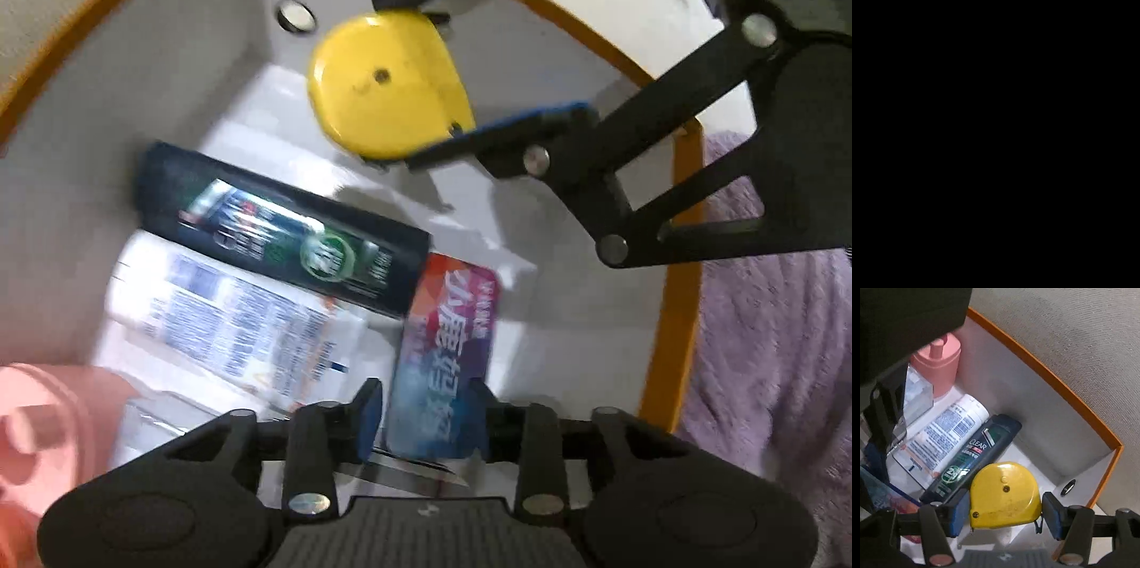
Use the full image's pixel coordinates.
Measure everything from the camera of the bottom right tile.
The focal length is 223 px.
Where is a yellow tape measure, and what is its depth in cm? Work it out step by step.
Location: (1007, 495)
Edges: (999, 462), (1007, 527)
Apparent size = √((1007 - 999)² + (527 - 462)²) = 65 px
True size ≈ 4.0 cm
Distance from the camera = focal length × true size / apparent size = 223 × 4.0 / 65 = 13.7 cm
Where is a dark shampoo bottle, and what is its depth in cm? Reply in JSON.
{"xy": [975, 456], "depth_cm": 22.3}
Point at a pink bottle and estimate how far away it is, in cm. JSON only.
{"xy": [939, 364], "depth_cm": 20.7}
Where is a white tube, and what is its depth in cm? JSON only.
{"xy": [948, 432], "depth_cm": 23.2}
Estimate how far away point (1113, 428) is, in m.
0.248
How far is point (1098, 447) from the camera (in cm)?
18.8
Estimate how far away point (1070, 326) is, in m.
0.222
